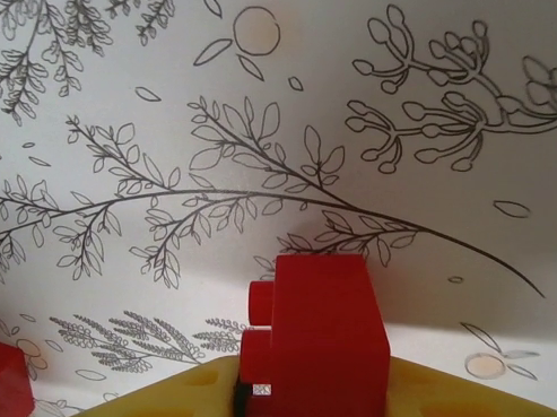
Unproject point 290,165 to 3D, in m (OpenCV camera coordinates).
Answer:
(0.003, -0.009, 0.092)

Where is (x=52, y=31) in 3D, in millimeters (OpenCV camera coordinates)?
(-47, -37, 94)

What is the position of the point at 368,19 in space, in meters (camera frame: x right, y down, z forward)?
(0.016, -0.033, 0.075)

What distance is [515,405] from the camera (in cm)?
6.5

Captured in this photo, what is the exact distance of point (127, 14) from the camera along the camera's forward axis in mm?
87

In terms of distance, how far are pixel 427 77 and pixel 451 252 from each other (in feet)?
0.121

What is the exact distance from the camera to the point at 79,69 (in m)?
0.096

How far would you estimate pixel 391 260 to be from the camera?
96mm

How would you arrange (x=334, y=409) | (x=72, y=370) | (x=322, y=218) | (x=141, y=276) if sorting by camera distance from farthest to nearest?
(x=72, y=370)
(x=141, y=276)
(x=322, y=218)
(x=334, y=409)

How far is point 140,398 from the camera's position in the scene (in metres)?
0.073

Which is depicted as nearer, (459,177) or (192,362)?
(459,177)

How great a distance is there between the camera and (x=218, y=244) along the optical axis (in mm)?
107

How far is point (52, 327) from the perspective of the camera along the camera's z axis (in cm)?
14.1

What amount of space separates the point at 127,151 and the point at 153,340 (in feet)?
0.193

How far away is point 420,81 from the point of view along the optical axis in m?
0.077

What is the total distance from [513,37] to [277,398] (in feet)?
0.235

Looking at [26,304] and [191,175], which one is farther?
[26,304]

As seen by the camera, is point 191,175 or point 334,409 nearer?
point 334,409

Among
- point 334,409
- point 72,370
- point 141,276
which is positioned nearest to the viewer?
point 334,409

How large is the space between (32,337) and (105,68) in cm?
9.9

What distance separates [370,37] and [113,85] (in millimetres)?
55

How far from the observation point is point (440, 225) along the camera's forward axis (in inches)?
3.49

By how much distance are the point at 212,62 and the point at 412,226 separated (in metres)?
0.052
